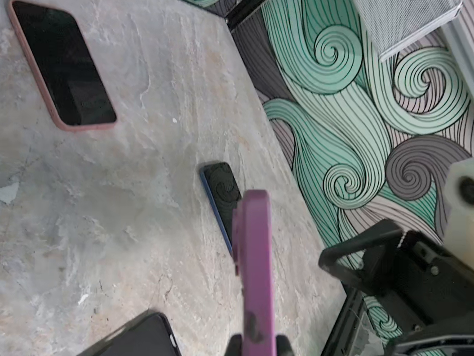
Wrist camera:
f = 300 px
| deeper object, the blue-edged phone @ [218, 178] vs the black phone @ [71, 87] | The blue-edged phone |
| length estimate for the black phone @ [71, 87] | 15 centimetres |
